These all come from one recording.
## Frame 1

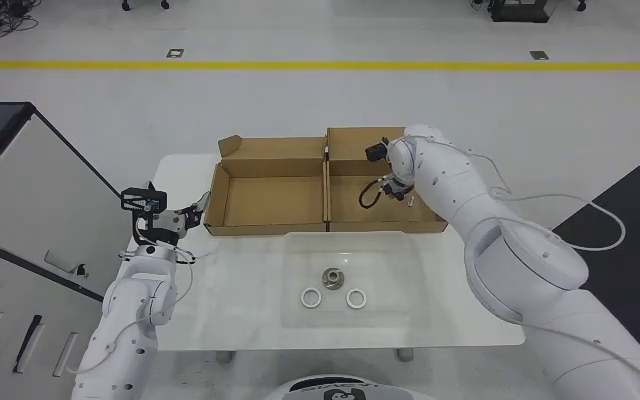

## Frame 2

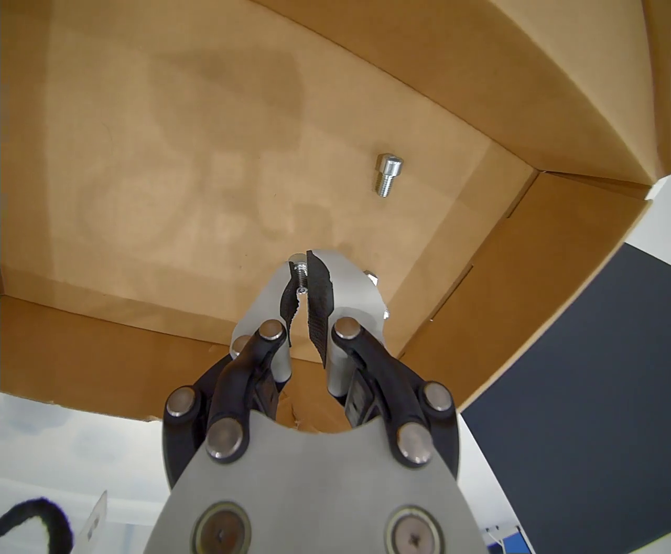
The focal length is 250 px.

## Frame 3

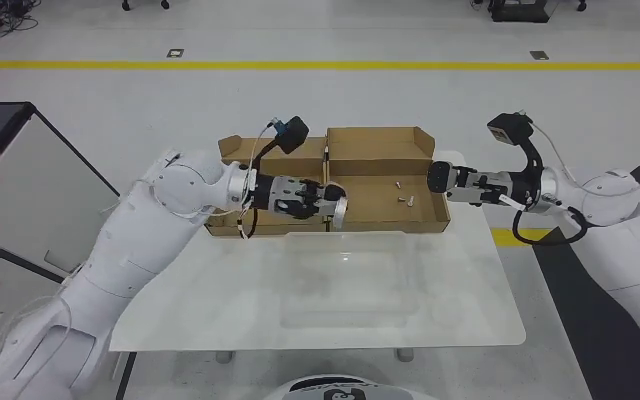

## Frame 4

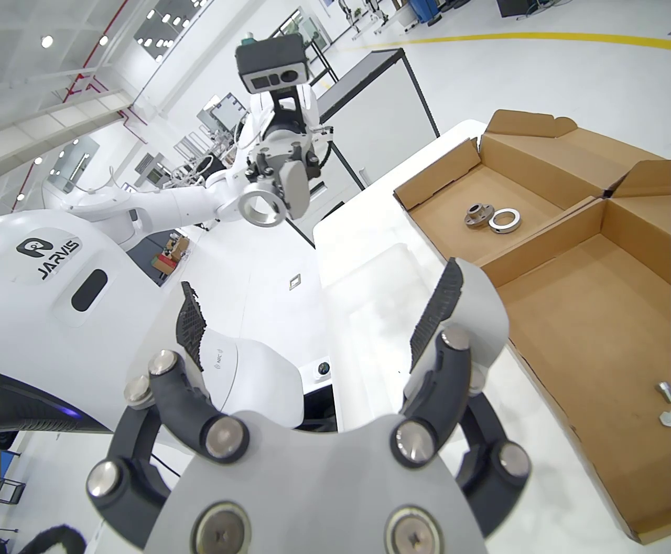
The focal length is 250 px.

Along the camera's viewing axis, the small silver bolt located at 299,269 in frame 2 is 125 mm out.
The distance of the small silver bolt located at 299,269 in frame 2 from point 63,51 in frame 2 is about 147 mm.
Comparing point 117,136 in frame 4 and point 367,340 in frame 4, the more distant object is point 117,136 in frame 4.
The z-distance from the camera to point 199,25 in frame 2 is 104 mm.
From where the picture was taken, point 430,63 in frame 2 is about 99 mm away.
